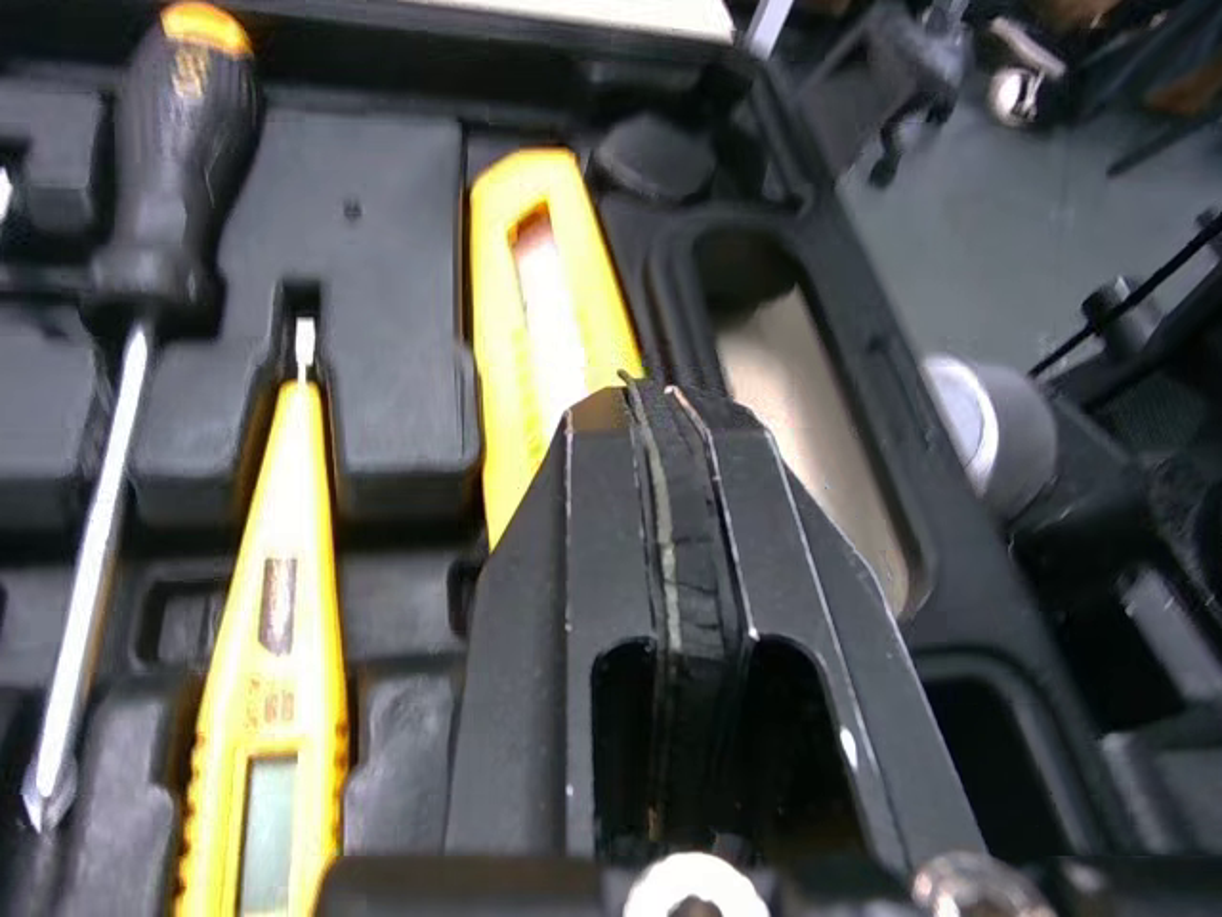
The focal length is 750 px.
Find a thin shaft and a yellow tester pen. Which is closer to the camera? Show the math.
Thin shaft: pixel (48, 791), depth: about 8.3 cm
Yellow tester pen: pixel (548, 316), depth: about 13.0 cm
Depths: 8.3 < 13.0
Closer: thin shaft
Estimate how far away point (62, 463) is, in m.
0.103
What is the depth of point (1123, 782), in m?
0.104
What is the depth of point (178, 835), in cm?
8.2
